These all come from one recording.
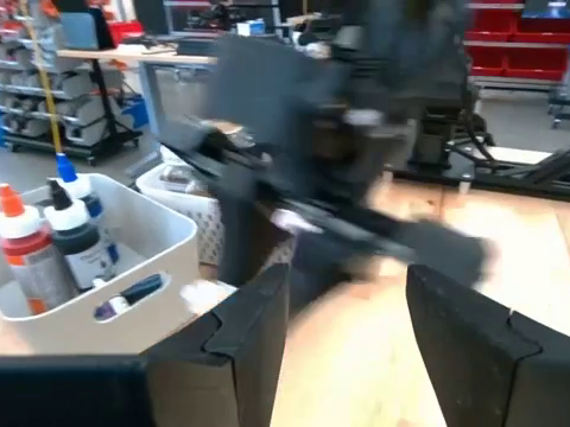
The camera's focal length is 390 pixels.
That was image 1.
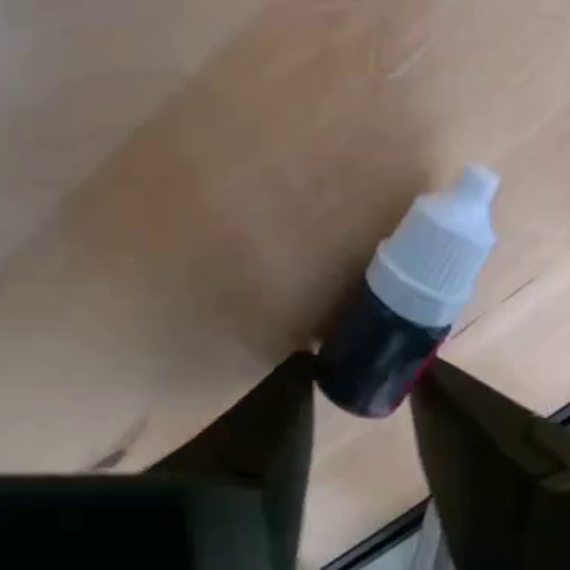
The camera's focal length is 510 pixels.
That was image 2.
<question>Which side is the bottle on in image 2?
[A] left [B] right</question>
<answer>[B]</answer>
